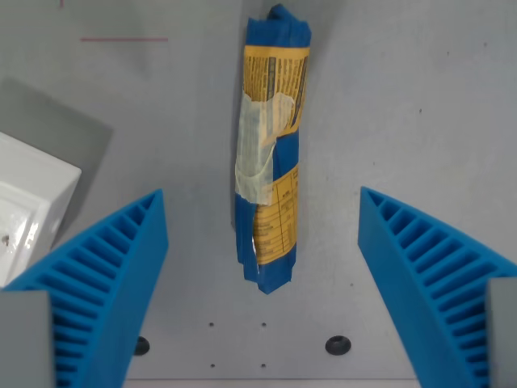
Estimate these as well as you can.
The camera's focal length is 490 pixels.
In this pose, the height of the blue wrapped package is 3.4 centimeters.
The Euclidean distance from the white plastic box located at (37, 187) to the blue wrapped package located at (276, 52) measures 13.9 centimeters.
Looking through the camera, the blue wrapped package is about 22.6 centimeters away.
